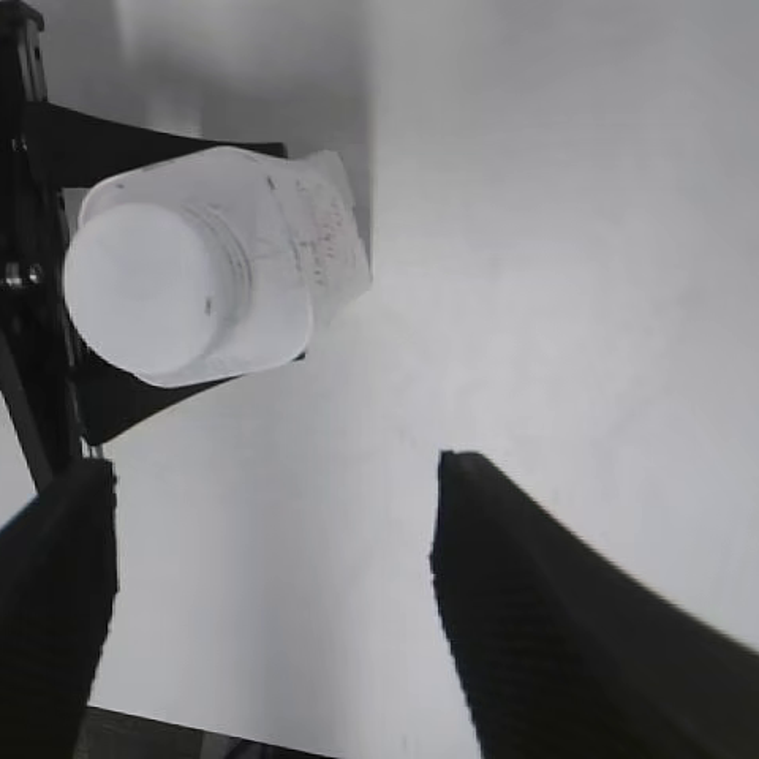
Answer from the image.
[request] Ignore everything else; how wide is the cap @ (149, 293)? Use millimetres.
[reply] 38 millimetres.
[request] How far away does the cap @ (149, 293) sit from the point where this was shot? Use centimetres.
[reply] 16.8 centimetres.
